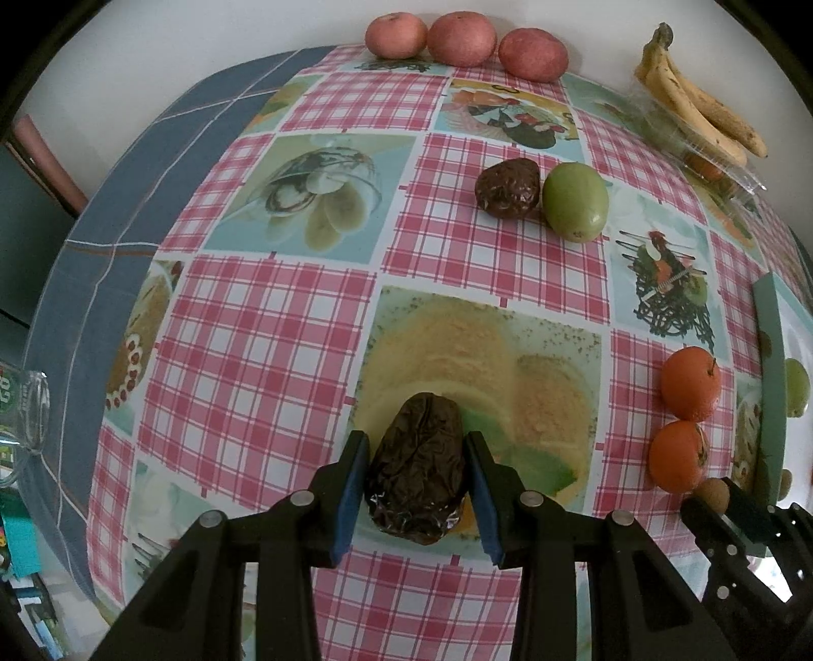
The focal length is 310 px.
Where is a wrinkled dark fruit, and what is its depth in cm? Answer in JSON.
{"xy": [416, 474], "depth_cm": 9.7}
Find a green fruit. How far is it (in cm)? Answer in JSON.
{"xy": [574, 191], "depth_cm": 12.9}
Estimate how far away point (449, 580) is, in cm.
11.1
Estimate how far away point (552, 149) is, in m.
0.18
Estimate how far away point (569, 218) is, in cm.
13.4
